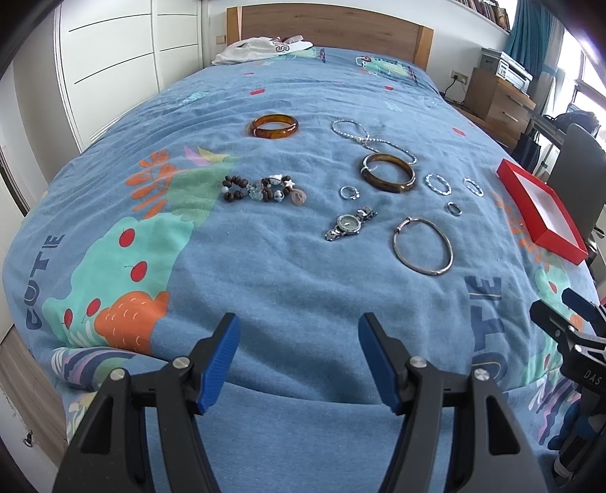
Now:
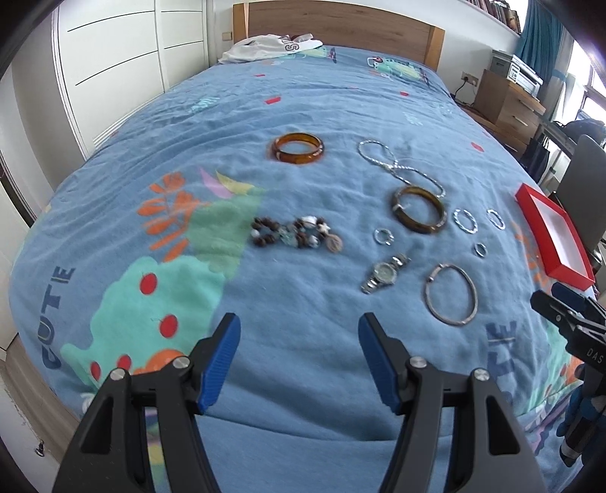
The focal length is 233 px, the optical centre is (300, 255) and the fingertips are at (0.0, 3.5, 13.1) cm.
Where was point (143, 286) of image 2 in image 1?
[122, 240]
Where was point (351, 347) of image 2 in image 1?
[310, 284]
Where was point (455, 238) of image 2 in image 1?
[426, 197]
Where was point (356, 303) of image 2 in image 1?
[318, 247]
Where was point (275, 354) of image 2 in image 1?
[231, 288]
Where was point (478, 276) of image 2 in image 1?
[452, 231]
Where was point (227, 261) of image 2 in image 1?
[198, 213]
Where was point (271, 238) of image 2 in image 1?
[240, 194]
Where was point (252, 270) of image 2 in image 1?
[219, 220]
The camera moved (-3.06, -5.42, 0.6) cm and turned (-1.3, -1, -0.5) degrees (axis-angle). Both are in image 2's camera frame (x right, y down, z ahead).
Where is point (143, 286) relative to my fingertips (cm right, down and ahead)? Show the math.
In image 1: (122, 240)
Lens distortion: too large to triangulate
Depth ≈ 19.6 cm
Right of the camera ≈ -15.9 cm
Down from the camera ≈ 3.1 cm
From the fingertips = (right, down, depth) - fingertips = (-15.9, 3.1, 19.6) - (0.0, 3.5, 13.1) = (-15.9, -0.4, 6.5) cm
Would the fingertips close on that exact spot? no
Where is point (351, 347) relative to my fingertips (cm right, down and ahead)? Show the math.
In image 1: (310, 284)
Lens distortion: too large to triangulate
Depth ≈ 17.1 cm
Right of the camera ≈ 4.1 cm
Down from the camera ≈ 7.2 cm
From the fingertips = (right, down, depth) - fingertips = (4.1, 7.2, 17.1) - (0.0, 3.5, 13.1) = (4.1, 3.7, 4.0) cm
Would the fingertips close on that exact spot? no
